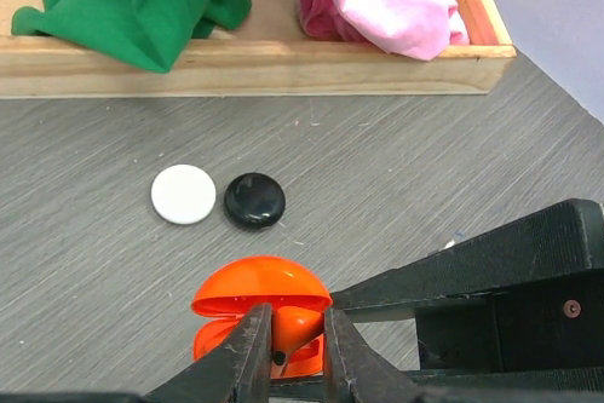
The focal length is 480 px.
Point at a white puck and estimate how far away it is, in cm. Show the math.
Pixel: (183, 194)
Edges: (151, 194), (216, 194)
Span in pixels = 216 - 151 = 65 px
Physical span ~ 4.9 cm
Depth = focal length * physical span / span in pixels = 480 * 4.9 / 65 = 36.2 cm
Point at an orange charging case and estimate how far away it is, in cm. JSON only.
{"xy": [280, 282], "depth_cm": 15.3}
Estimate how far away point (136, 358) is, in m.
0.330
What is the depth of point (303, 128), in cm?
43.6
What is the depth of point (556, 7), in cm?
53.1
